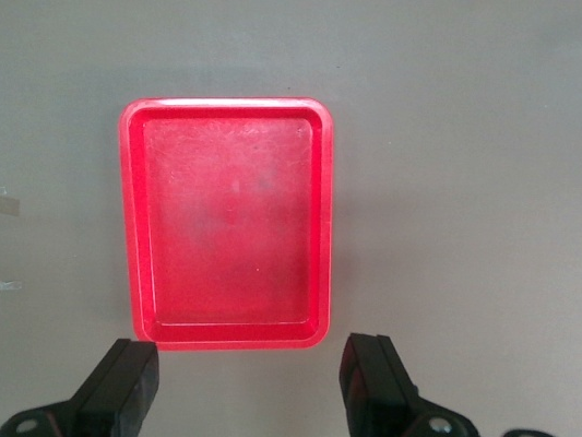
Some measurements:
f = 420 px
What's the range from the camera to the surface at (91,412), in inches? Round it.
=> 6
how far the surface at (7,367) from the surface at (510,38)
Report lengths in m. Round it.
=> 0.82
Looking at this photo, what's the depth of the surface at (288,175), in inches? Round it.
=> 22
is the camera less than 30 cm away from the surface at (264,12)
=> nope
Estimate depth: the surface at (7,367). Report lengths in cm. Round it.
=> 60
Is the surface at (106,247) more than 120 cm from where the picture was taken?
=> nope
